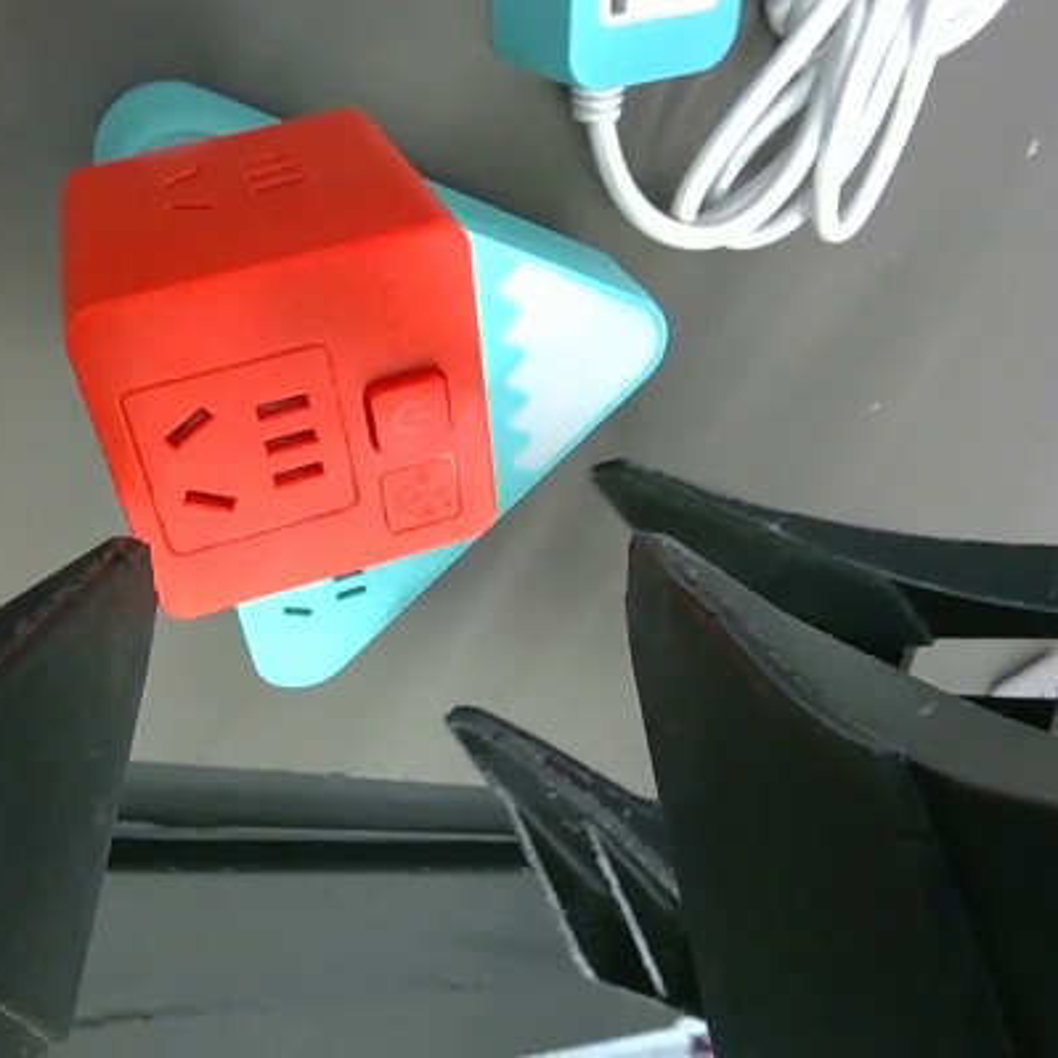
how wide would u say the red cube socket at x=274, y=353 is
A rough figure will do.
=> 0.06 m.
